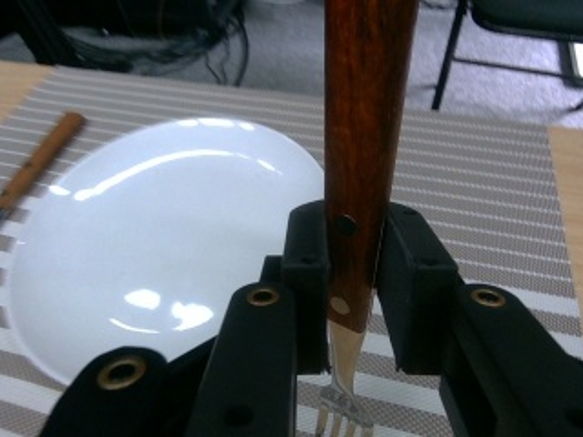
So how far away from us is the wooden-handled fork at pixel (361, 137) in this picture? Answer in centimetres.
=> 7.4
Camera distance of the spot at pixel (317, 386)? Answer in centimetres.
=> 20.5
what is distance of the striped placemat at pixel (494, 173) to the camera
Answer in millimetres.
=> 277
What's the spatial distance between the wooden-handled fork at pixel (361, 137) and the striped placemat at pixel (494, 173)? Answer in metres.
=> 0.244
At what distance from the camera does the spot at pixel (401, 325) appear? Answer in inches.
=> 3.1
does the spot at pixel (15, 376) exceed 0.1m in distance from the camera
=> Yes.
